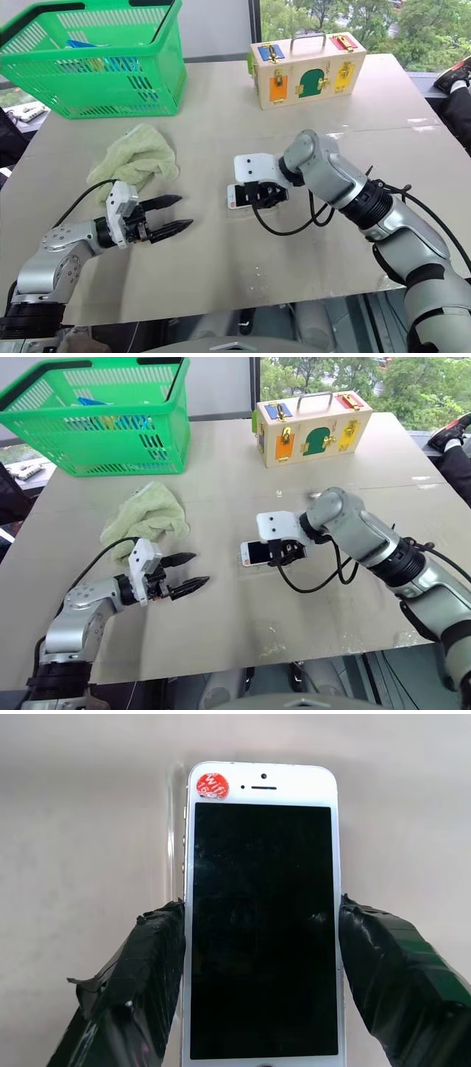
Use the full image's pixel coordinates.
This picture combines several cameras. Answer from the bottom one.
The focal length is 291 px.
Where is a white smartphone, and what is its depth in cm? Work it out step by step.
Position in the image: (261, 921)
Opposite edges: (186, 914), (338, 914)
Apparent size = 338 − 186 = 152 px
True size ≈ 5.2 cm
Depth = focal length × true size ÷ apparent size = 291 × 5.2 ÷ 152 = 10.0 cm
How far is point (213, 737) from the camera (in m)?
0.125
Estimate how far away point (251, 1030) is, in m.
0.094
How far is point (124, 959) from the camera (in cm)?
6.3
